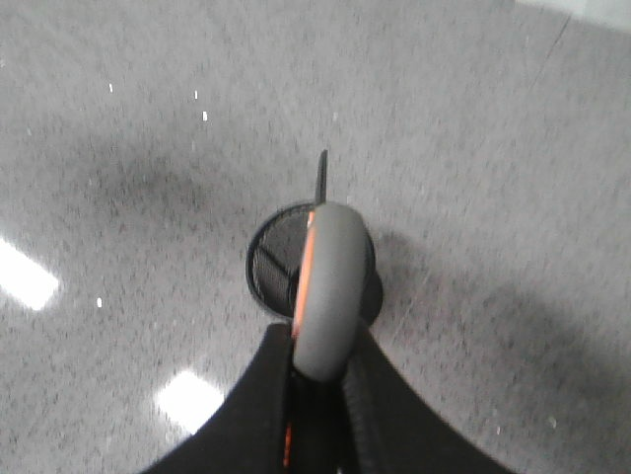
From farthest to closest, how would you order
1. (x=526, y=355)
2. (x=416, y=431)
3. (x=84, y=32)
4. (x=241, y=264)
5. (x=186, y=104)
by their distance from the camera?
(x=84, y=32), (x=186, y=104), (x=241, y=264), (x=526, y=355), (x=416, y=431)

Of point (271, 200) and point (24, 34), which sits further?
point (24, 34)

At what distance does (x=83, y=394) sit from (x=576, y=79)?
520 mm

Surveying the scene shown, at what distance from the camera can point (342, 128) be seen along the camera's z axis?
0.475 metres

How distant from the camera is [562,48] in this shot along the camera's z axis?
460mm

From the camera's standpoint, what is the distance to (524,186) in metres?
0.416

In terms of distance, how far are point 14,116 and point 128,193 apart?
20.4cm

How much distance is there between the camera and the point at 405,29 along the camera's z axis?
20.02 inches

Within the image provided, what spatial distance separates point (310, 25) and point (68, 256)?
0.351 m

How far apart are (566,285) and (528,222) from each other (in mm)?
58

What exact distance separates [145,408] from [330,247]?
379 millimetres

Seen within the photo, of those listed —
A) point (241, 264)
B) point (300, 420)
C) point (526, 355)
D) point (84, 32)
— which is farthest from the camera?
point (84, 32)

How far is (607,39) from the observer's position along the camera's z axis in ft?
1.491

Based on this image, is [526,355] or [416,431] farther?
[526,355]

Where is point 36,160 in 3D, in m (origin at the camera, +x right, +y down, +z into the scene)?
(-0.312, -0.073, 0.538)

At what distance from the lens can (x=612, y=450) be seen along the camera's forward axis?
33.1 centimetres

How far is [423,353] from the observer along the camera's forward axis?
380mm

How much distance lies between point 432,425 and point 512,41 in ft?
1.590

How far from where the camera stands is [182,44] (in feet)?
1.850

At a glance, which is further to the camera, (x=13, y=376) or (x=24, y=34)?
(x=24, y=34)

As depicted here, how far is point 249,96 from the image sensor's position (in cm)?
51.5

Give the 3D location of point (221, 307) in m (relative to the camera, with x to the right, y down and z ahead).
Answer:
(-0.087, 0.071, 0.428)

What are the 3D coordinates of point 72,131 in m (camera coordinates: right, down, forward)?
(-0.276, -0.106, 0.544)
